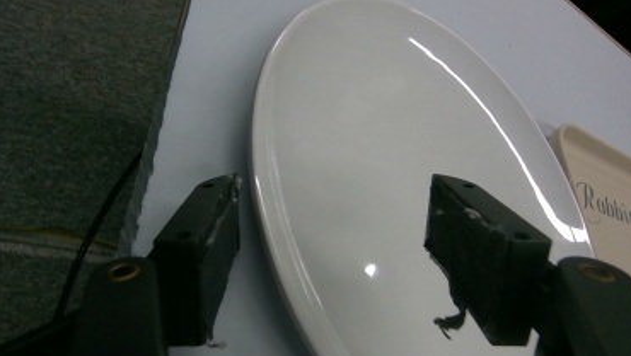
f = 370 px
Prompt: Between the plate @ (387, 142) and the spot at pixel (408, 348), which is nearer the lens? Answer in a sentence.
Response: It looks like the spot at pixel (408, 348) is nearer.

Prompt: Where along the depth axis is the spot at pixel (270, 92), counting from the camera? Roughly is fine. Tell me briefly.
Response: Around 13 cm.

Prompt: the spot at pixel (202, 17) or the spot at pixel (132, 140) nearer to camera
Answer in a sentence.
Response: The spot at pixel (202, 17) is the nearer one.

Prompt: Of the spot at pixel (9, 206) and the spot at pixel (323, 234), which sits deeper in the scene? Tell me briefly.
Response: Probably the spot at pixel (9, 206).

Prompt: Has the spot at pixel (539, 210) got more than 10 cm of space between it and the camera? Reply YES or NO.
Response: YES

